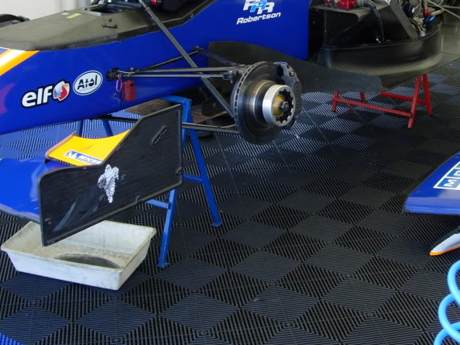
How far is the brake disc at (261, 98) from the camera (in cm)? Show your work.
Opposite edges: (263, 61), (263, 144)
Real size ≈ 27.5 cm
Apparent size = 144 - 61 = 83 px
Focal length ≈ 870 px
Depth = focal length × real size / apparent size = 870 × 27.5 / 83 = 288.3 cm
